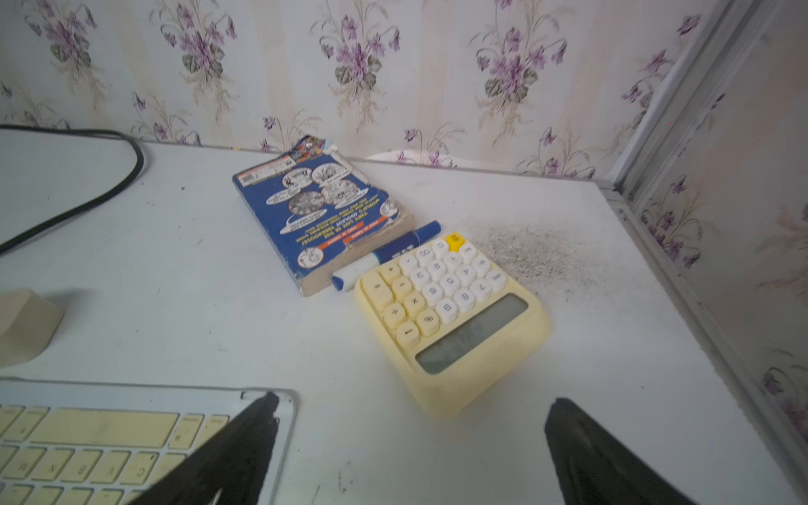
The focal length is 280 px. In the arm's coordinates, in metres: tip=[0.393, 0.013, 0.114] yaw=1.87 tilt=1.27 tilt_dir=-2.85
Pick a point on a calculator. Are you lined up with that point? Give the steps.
Calculator: pixel (455, 323)
Spot straight below the gripper: (401, 482)
Gap right in the picture ≈ 0.040 m
Gap up in the picture ≈ 0.091 m
Picture right, in the arm's axes = (cos(yaw), sin(yaw)) = (cos(1.87), sin(1.87)) = (-0.295, 0.956)
Picture up, in the arm's axes = (-sin(yaw), cos(yaw)) = (-0.956, -0.295)
Move = gap right × picture right + gap up × picture up = 0.040 × (-0.295, 0.956) + 0.091 × (-0.956, -0.295) = (-0.099, 0.011) m
Goal = tip + move = (0.393, 0.013) + (-0.099, 0.011) = (0.294, 0.024) m
Length of the move = √((-0.099)² + 0.011²) = 0.100 m
Lined up (within 0.02 m)? 0.100 ≥ 0.02, so no
